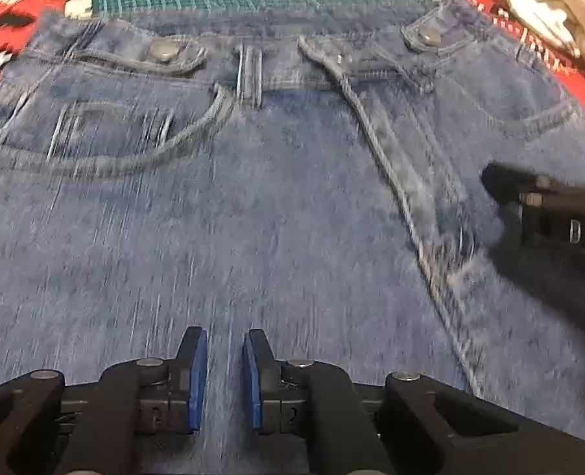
depth reading for the jeans at pixel column 201, row 200:
19.9 centimeters
the spot at column 182, row 144 to the jeans at pixel column 201, row 200 straight line:
3.2 centimeters
est. distance the spot at column 296, row 394 to the spot at column 375, row 332:
8.4 centimeters
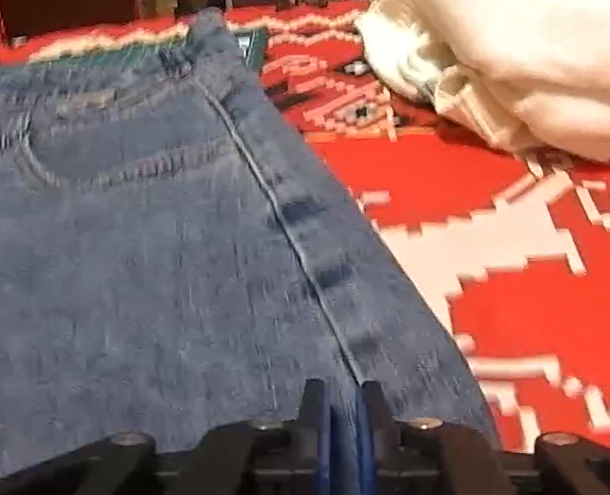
depth reading for the spot at column 215, row 278:
21.1 centimeters
the spot at column 114, row 139 to the spot at column 215, row 278 straight line:
11.6 centimeters
est. distance the jeans at pixel column 43, row 261 to the spot at column 14, row 129:
12.7 centimeters
